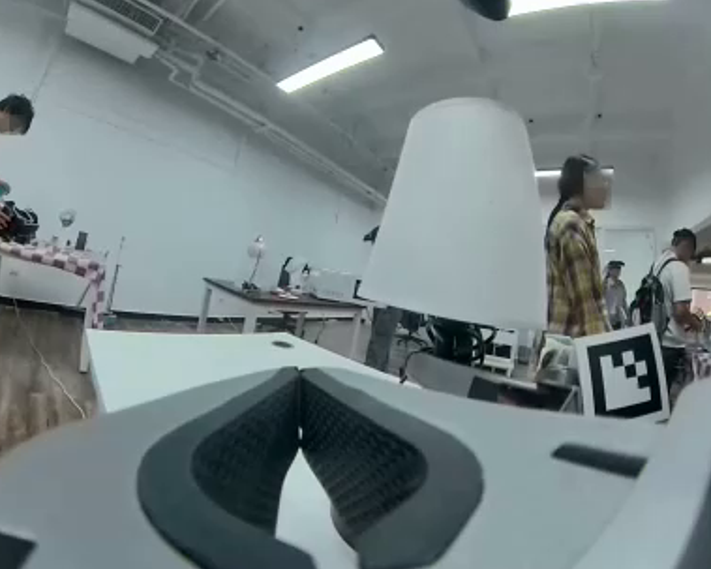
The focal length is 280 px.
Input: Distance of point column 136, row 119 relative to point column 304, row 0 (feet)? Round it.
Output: 7
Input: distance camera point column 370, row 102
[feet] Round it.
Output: 13
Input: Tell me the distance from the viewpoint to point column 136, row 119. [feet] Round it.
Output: 7
